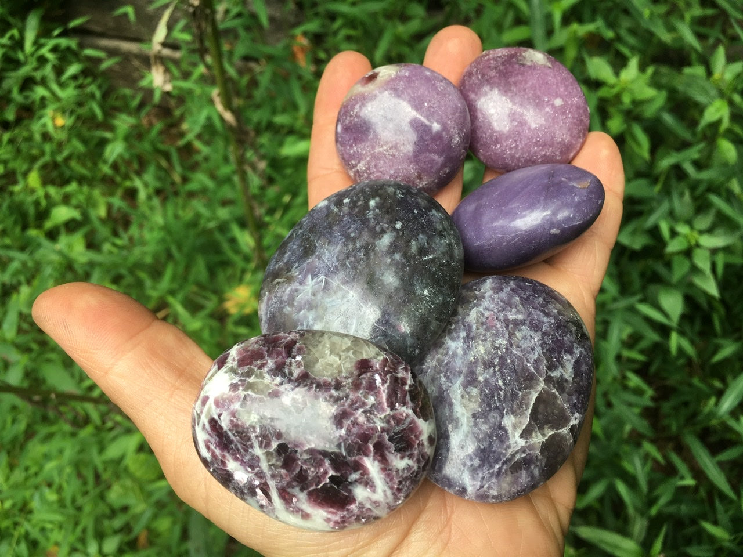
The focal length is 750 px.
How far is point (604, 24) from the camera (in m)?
0.27
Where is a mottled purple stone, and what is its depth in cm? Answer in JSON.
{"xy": [315, 429], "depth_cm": 17.8}
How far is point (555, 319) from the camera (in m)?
0.21
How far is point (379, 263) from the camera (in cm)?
20.0
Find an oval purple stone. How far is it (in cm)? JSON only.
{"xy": [526, 214], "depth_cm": 21.5}
